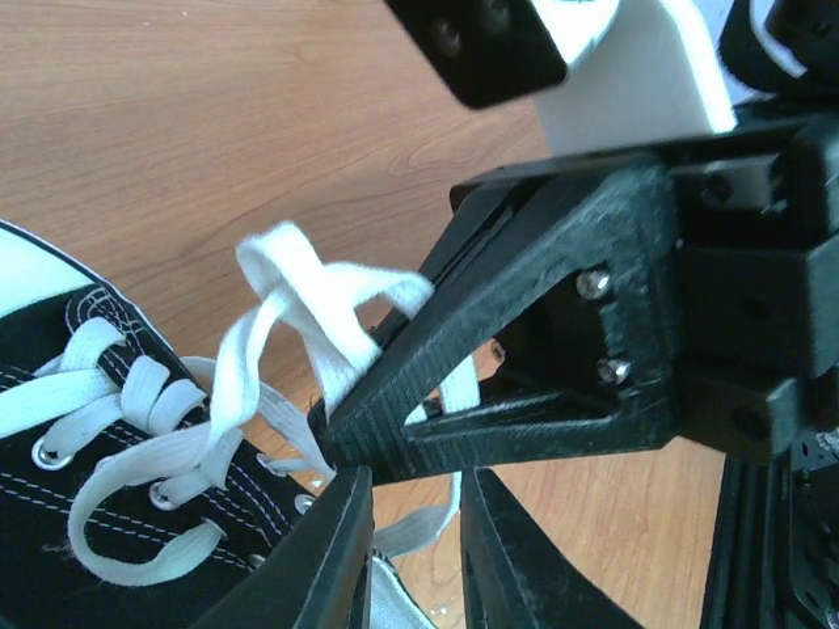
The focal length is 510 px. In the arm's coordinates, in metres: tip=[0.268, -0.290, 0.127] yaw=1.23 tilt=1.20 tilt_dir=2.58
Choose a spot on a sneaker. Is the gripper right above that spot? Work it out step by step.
Sneaker: at (140, 507)
Going straight down, the gripper lands at: (250, 612)
Gap right in the image: about -0.044 m
Gap up in the image: about 0.015 m
Image right, in the arm's axes = (cos(yaw), sin(yaw)) = (cos(1.23), sin(1.23)) = (0.334, 0.942)
Image up, in the arm's axes = (-sin(yaw), cos(yaw)) = (-0.942, 0.334)
Move = gap right * image right + gap up * image up = -0.044 * (0.334, 0.942) + 0.015 * (-0.942, 0.334) = (-0.029, -0.036) m
New position = tip + move = (0.268, -0.290) + (-0.029, -0.036) = (0.239, -0.326) m
Distance to move = sqrt((-0.029)^2 + (-0.036)^2) = 0.046 m
Lined up (within 0.02 m)? 0.046 >= 0.02, so no
